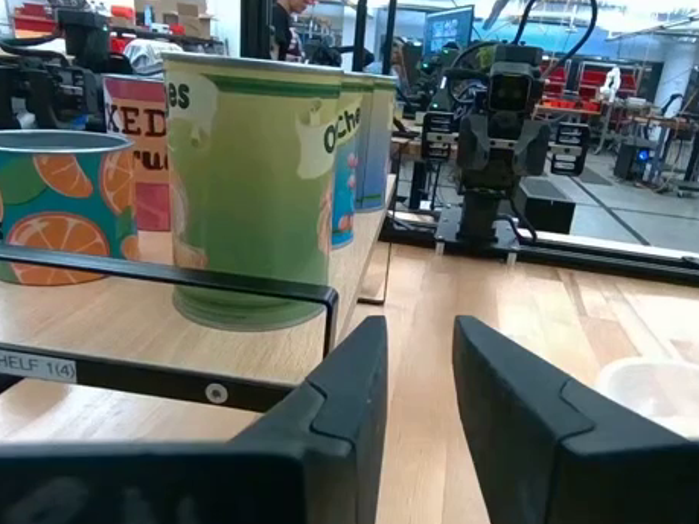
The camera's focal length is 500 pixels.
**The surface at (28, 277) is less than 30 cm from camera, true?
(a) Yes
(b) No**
a

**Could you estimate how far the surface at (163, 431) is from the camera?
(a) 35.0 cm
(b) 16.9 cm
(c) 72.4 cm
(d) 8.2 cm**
a

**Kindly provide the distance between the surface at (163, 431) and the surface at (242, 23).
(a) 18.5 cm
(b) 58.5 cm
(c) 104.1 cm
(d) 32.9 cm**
b

